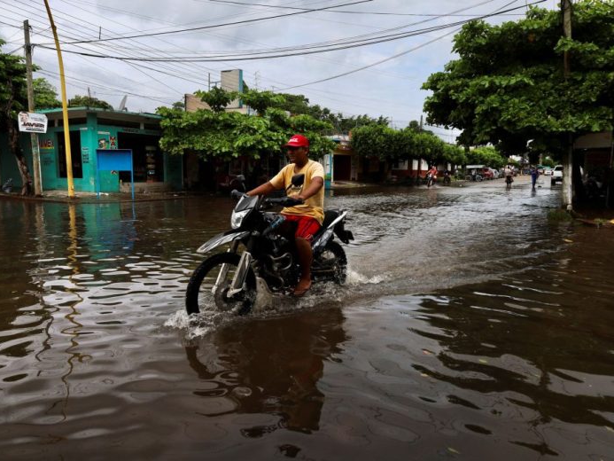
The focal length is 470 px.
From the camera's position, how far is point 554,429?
2647 millimetres

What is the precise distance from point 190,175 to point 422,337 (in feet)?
87.5

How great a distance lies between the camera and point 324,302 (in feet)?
16.9

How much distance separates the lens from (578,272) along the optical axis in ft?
22.2

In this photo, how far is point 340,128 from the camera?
7095 cm

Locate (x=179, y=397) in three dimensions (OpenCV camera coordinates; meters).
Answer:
(-0.81, 1.06, 2.94)

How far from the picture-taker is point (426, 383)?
3.19 meters

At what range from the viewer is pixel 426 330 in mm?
4266

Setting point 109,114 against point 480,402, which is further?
point 109,114

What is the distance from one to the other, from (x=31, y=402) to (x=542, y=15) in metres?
15.1

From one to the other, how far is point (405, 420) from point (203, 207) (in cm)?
1543

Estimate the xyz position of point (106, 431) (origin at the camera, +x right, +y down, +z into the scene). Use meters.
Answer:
(-1.10, 1.10, 2.55)

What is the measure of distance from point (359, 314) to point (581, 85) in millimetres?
10769

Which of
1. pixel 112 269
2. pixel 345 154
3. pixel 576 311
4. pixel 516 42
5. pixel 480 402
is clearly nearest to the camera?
pixel 480 402

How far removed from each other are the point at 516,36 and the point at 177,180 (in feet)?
67.5

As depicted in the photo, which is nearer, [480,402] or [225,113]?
[480,402]

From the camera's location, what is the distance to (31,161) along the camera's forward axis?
26849mm

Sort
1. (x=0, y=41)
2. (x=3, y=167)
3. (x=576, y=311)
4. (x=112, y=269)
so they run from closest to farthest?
(x=576, y=311)
(x=112, y=269)
(x=0, y=41)
(x=3, y=167)

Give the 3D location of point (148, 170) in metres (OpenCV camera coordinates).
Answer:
(-9.14, -3.45, 26.67)

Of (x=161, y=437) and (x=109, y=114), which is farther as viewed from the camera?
(x=109, y=114)

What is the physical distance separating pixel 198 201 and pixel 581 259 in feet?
52.8

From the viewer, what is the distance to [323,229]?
5546mm

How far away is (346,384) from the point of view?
316cm
